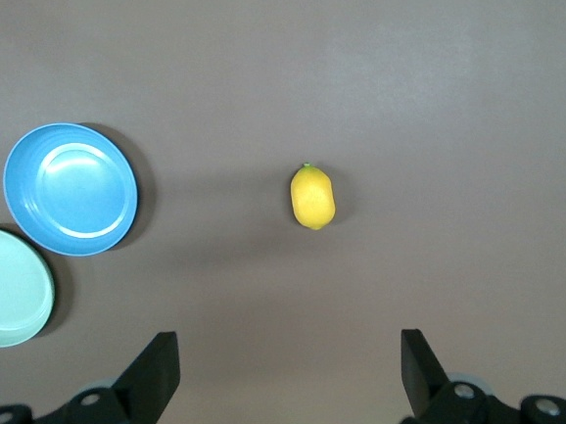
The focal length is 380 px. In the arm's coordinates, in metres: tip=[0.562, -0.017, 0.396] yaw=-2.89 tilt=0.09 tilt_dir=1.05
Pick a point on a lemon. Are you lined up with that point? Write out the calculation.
Lemon: pixel (311, 190)
Going straight down, the gripper lands at: (320, 196)
Error right in the image ≈ -0.010 m
Error up in the image ≈ 0.008 m
Image right, in the arm's axes = (cos(yaw), sin(yaw)) = (cos(-2.89), sin(-2.89)) = (-0.969, -0.249)
Image up, in the arm's axes = (-sin(yaw), cos(yaw)) = (0.249, -0.969)
Move = error right × image right + error up × image up = -0.010 × (-0.969, -0.249) + 0.008 × (0.249, -0.969) = (0.012, -0.005) m
Target = tip + move = (0.562, -0.017) + (0.012, -0.005) = (0.574, -0.022) m
Length of the move = √(0.012² + (-0.005)²) = 0.013 m
Lined up (within 0.02 m)? 0.013 < 0.02, so yes
